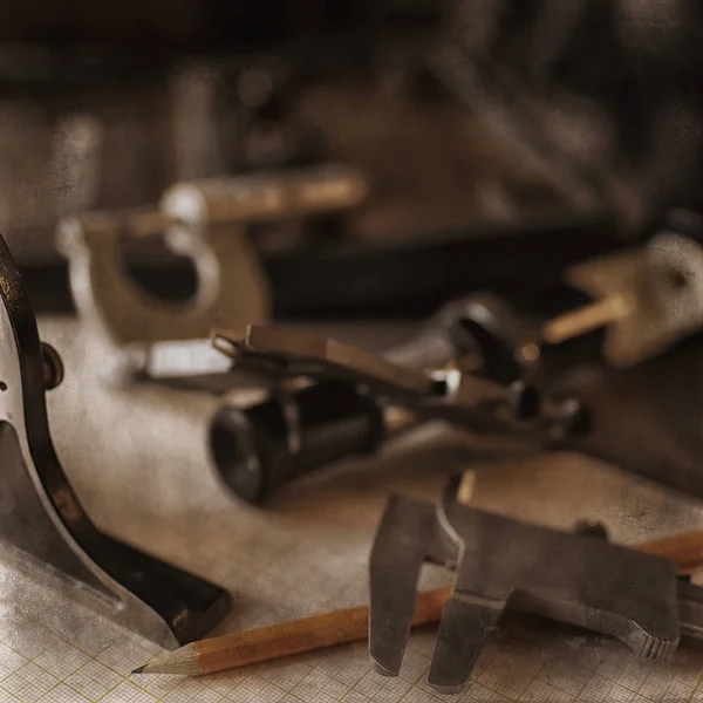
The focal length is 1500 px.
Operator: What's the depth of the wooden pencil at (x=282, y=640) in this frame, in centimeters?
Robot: Around 32.5 cm.
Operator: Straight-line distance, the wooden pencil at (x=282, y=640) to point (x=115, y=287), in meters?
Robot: approx 0.153 m
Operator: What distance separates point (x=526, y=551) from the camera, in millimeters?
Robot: I'd estimate 333 mm.
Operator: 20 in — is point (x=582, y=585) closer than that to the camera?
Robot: yes
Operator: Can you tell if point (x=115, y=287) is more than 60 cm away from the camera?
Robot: no
